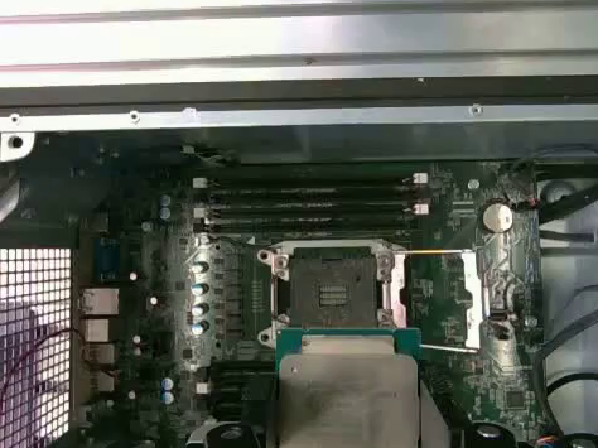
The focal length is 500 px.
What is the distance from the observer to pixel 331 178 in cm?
34.6

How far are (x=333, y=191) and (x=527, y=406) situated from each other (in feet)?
0.643

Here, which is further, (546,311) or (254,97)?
(546,311)

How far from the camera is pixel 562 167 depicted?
35.1cm

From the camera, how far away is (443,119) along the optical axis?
19.7cm

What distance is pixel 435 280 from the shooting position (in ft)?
1.117

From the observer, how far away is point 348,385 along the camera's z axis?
0.154 meters

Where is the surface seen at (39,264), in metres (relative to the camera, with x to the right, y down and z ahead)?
(-0.144, 0.022, 0.285)

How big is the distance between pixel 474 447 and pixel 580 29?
1.187ft

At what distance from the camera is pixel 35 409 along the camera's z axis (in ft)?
0.919

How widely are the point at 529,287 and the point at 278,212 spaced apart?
179 mm

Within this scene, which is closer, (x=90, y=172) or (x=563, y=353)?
(x=90, y=172)

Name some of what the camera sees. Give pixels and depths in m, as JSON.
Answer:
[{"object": "green motherboard", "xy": [172, 313], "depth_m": 0.350}, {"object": "thin lever", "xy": [433, 251], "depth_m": 0.338}, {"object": "cpu cover", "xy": [442, 299], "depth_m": 0.340}]

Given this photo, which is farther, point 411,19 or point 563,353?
point 411,19

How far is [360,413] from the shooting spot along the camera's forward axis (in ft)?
0.505

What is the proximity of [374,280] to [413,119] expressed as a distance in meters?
0.162

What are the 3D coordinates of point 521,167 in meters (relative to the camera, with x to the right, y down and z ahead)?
(0.154, -0.039, 0.338)

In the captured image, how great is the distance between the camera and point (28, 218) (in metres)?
0.250
